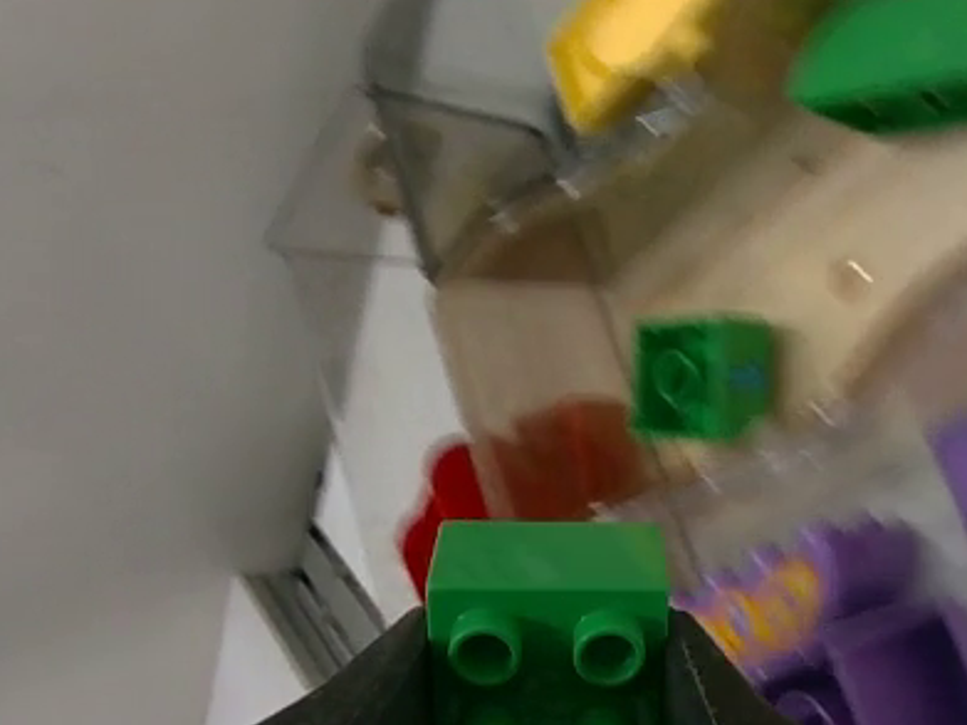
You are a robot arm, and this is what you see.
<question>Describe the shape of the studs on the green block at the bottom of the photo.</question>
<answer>The studs are short, round, hollow cylinders.</answer>
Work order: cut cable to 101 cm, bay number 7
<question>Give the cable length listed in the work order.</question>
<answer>101 cm</answer>
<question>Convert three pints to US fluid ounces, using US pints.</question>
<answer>Three US pints is 48 US fluid ounces.</answer>
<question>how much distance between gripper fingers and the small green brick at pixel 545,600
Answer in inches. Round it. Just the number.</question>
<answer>1</answer>
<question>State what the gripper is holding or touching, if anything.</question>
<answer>It is holding a green toy building block between its dark fingers.</answer>
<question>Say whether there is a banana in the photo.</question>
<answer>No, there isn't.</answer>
